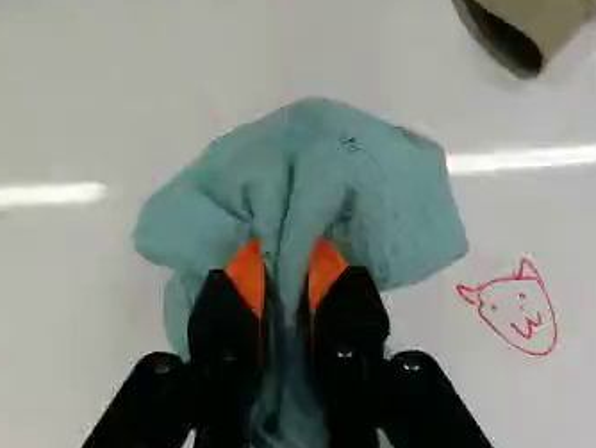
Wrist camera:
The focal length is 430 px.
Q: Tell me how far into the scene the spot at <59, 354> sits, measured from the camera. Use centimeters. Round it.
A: 33 centimeters
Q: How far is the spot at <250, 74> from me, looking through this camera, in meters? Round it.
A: 0.40 meters
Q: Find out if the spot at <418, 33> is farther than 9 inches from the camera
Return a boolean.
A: true
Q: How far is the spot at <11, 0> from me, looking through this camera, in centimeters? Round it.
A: 41 centimeters
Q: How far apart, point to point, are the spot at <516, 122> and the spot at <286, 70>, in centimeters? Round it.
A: 22 centimeters
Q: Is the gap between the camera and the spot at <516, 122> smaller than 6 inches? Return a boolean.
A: false
